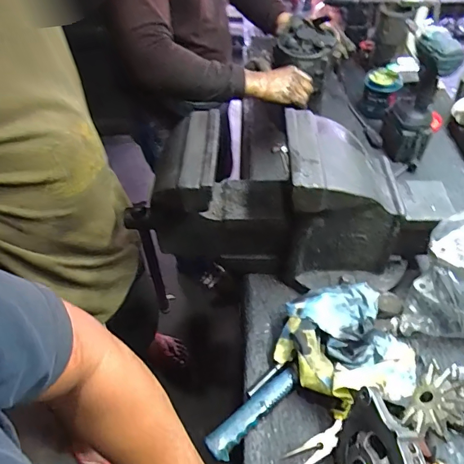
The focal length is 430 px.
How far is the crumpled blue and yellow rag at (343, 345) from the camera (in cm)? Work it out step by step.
Opposite edges: (273, 353), (415, 353)
Physical size ~ 22.3 cm
Size in the image = 415 - 273 = 142 px
Distance from the camera = focal length * physical size / size in the image = 430 * 22.3 / 142 = 67.5 cm
